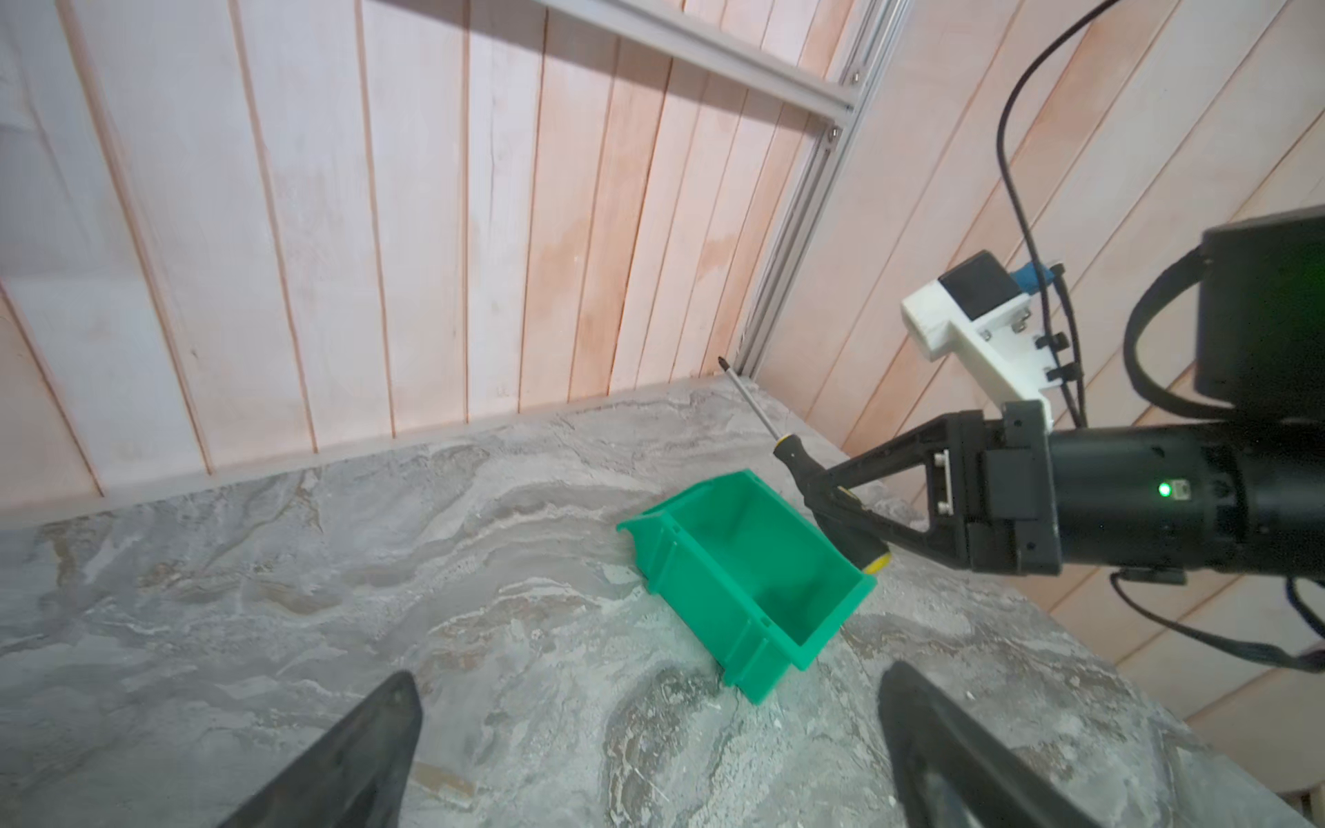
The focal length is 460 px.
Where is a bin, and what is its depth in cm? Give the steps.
Position in the image: (689, 574)
Edge pixels: (688, 626), (790, 504)
Apparent span = √((790 − 688)² + (626 − 504)²) = 159 px
Physical span ≈ 13.0 cm
Depth = focal length × physical span / apparent span = 460 × 13.0 / 159 = 37.6 cm
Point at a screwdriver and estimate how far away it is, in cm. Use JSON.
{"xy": [796, 459], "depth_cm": 26.1}
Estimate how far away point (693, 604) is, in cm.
36.5
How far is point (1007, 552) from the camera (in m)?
0.19
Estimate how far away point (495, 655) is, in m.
0.33
